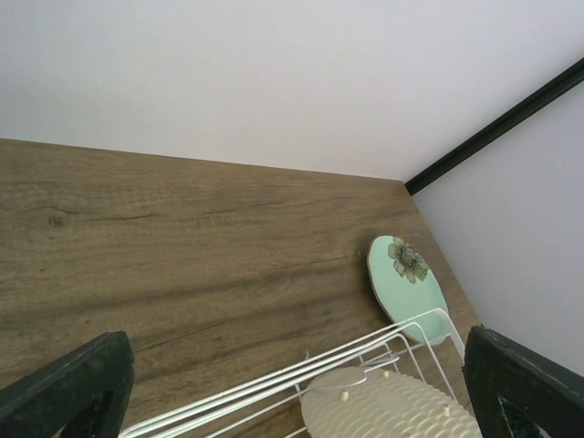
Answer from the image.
Can you measure pixel 337,351 to pixel 61,397? In millimetres, please. Tell me briefly. About 424 mm.
Which is closer to where the photo was taken from, pixel 337,351 or pixel 569,330? Answer in a sentence. Pixel 337,351 is closest.
Farther one, pixel 61,397 or pixel 406,98? Answer in a sentence. Pixel 406,98 is further away.
How far is pixel 476,399 from where the picture was taken? In millimetres, please. Answer in a sentence. I'd say 88 mm.
How far away does pixel 180,372 sit from the point where this was shot? In millimetres, please. Tell me briefly. 328 mm or so.
